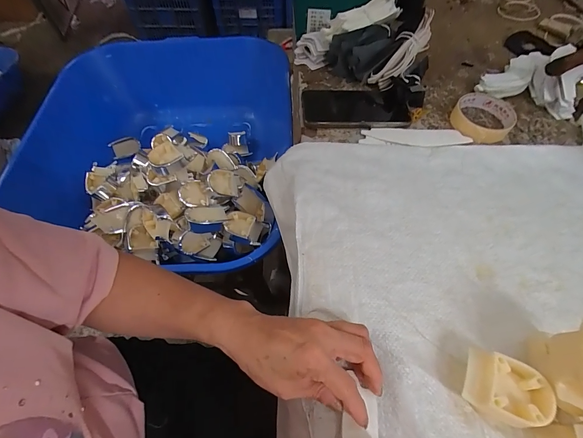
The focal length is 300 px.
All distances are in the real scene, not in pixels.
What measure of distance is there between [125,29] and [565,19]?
6.465 feet

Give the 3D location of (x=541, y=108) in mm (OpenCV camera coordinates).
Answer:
(409, -181, 483)

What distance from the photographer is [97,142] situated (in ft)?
2.33

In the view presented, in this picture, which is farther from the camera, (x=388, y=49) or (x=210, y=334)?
(x=388, y=49)

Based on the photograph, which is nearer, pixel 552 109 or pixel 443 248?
pixel 443 248

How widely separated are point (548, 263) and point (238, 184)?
17.68 inches

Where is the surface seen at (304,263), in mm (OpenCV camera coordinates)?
(15, 50, 335)

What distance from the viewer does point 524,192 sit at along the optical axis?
392 mm

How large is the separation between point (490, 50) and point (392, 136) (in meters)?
0.34

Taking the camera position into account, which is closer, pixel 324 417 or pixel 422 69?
pixel 324 417

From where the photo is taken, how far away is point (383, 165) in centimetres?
40.5

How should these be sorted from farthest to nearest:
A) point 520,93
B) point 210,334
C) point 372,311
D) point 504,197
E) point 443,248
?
point 520,93, point 504,197, point 443,248, point 372,311, point 210,334

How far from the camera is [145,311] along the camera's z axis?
27.2cm

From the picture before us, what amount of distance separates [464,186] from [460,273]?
128mm

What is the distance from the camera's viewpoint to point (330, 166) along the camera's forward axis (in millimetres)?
399

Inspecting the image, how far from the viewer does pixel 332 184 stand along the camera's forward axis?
388 mm

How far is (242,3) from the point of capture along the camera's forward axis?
5.385 ft

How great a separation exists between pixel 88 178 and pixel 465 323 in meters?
0.69

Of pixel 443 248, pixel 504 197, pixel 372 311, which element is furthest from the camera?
pixel 504 197

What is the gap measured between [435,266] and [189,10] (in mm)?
1782

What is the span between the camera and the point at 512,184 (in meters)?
0.40

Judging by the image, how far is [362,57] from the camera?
47.5 centimetres

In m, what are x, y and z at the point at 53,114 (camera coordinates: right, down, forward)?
(-0.526, -0.229, 0.651)
